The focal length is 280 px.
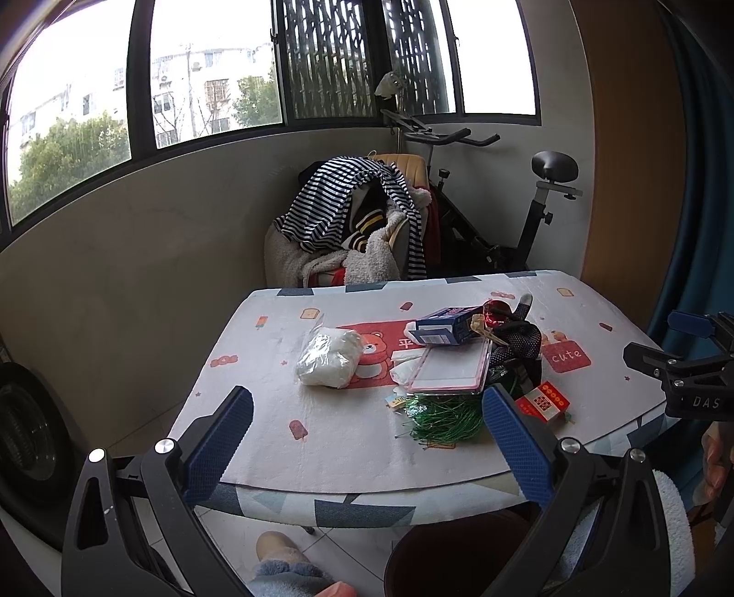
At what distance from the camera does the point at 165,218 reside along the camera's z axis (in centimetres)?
81.1

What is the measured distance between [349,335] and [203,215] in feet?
2.773

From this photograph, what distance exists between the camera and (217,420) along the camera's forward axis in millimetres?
83

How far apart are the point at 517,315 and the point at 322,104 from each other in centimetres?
152.3

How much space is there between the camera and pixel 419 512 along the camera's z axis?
10.09 inches

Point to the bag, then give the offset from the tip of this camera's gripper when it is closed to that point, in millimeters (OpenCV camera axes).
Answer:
(327, 357), offset (-57, 45, 295)

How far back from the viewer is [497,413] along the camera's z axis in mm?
98

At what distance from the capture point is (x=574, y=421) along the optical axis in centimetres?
30.3

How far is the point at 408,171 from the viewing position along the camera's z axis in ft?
3.548

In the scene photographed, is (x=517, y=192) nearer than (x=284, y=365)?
No

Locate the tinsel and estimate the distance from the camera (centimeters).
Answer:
[443,419], 33.5 centimeters

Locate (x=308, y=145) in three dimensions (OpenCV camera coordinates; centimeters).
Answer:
(-26.3, -74.4, 115.1)

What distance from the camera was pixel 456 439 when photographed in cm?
32.7

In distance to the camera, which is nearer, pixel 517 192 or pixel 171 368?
pixel 171 368

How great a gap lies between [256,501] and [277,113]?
151.8 centimetres

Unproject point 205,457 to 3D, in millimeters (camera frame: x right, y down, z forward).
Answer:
(-51, 49, 71)

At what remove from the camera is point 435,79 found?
1.342 metres

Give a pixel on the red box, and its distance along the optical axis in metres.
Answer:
(543, 401), 0.323 metres

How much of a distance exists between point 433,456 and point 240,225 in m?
1.072
